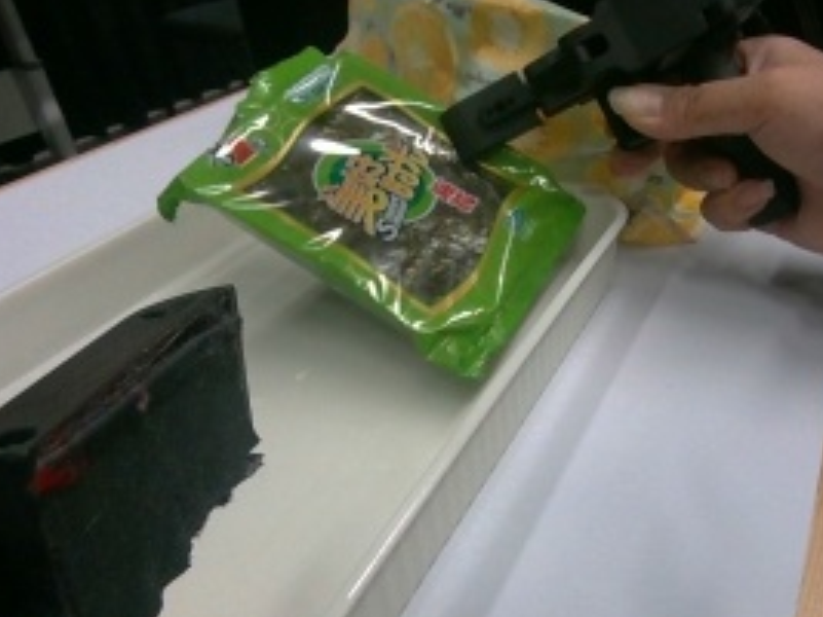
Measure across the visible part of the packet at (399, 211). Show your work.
Real span ≈ 14.3 cm
Opposite edges: (232, 121), (543, 289)
Apparent span = √((543 − 232)² + (289 − 121)²) = 353 px
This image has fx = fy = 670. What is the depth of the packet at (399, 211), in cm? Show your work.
Depth = focal length × real span ÷ apparent span = 670 × 14.3 ÷ 353 = 27.1 cm
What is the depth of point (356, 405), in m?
0.258
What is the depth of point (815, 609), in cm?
18.9
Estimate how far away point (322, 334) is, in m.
0.295
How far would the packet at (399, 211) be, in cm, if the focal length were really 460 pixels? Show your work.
Depth = focal length × real span ÷ apparent span = 460 × 14.3 ÷ 353 = 18.6 cm
